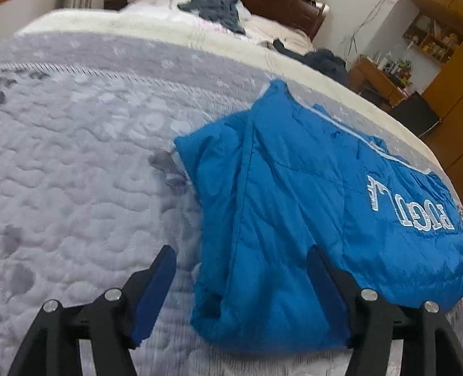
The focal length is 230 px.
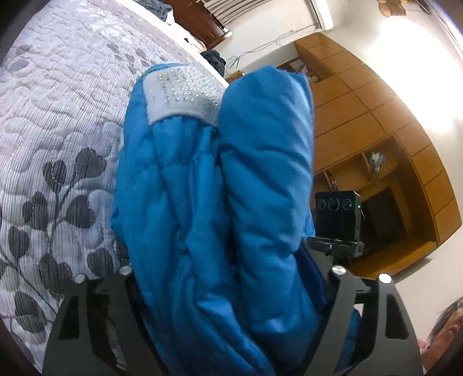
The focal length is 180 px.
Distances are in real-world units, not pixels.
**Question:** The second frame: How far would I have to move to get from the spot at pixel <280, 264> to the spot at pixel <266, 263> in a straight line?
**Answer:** 5mm

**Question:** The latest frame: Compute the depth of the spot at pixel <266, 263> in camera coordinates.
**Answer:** 61mm

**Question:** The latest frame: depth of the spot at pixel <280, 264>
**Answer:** 61mm

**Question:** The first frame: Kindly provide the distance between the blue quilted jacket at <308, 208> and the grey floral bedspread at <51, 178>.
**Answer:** 205mm

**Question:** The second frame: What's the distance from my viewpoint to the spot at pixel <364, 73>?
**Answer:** 1516mm

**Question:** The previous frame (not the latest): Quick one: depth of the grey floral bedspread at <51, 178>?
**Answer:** 153mm

